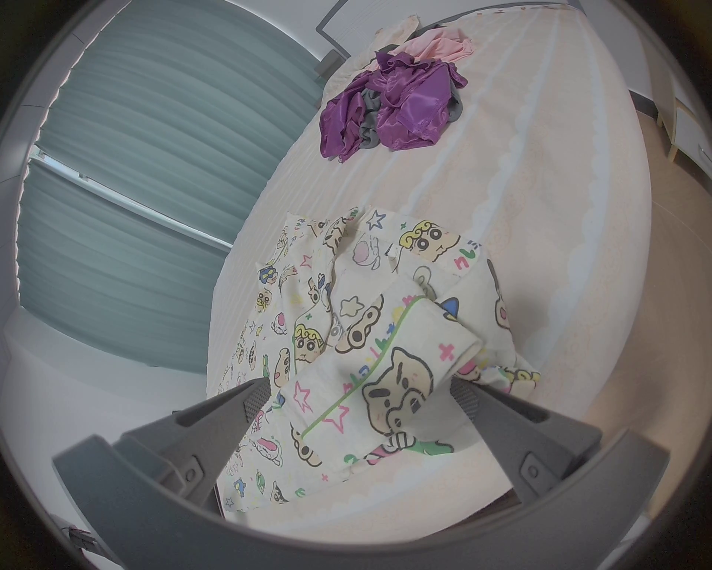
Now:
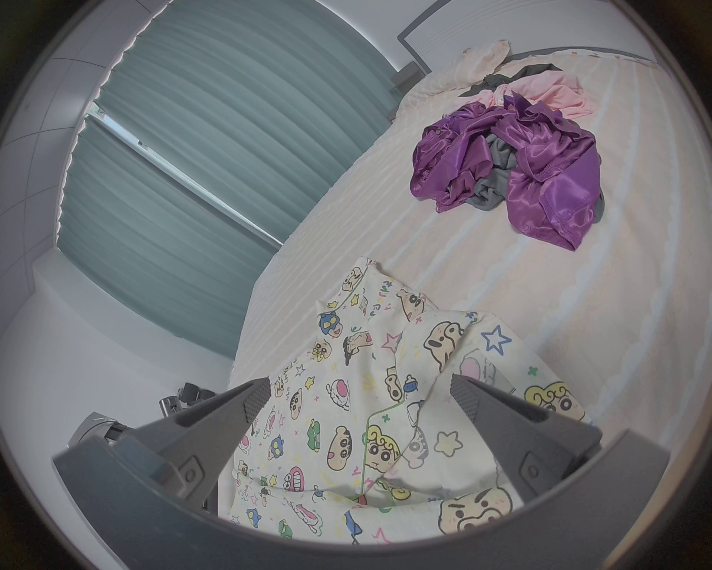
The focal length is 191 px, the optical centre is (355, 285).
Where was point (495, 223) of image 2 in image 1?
[377, 152]
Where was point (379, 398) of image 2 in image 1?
[305, 307]
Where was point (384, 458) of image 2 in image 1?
[310, 348]
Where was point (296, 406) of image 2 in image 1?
[253, 357]
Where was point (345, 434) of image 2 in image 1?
[286, 353]
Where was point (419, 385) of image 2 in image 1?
[325, 276]
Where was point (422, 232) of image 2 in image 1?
[330, 181]
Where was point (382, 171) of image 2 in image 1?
[307, 151]
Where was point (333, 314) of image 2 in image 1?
[270, 268]
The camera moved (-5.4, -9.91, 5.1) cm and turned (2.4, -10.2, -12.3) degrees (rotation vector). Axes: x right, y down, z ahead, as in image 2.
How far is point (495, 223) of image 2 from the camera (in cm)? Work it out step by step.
In image 1: (377, 152)
Lens distortion: too large to triangulate
Depth by eye ≈ 20.2 cm
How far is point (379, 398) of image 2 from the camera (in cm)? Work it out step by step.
In image 1: (305, 307)
Lens distortion: too large to triangulate
Depth by eye ≈ 19.3 cm
